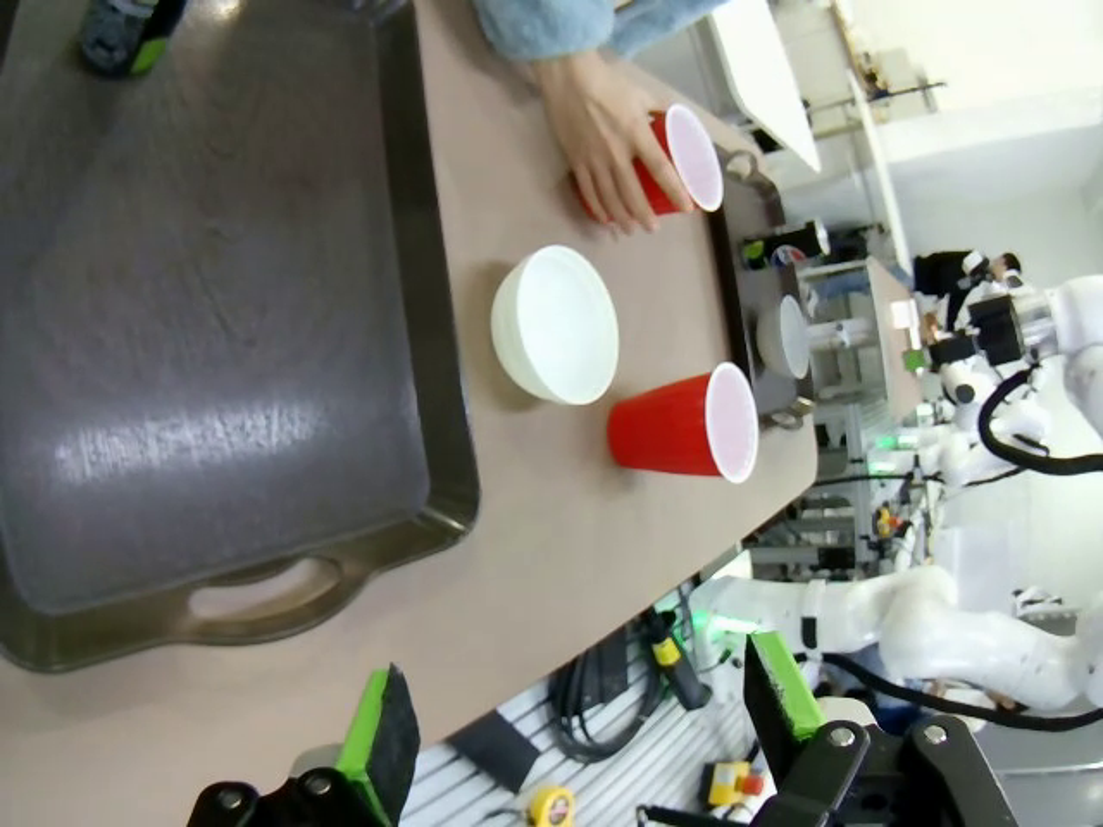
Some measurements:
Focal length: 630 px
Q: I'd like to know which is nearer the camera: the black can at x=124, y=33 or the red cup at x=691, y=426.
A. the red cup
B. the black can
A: B.
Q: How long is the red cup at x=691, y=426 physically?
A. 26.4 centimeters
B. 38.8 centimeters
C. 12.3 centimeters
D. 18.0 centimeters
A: C.
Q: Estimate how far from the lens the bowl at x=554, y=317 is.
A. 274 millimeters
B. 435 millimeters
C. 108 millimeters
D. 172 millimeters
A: B.
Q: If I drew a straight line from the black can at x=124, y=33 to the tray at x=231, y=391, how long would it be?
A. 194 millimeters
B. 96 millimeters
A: A.
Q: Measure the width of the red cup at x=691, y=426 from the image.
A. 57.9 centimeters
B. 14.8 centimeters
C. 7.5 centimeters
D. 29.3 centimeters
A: C.
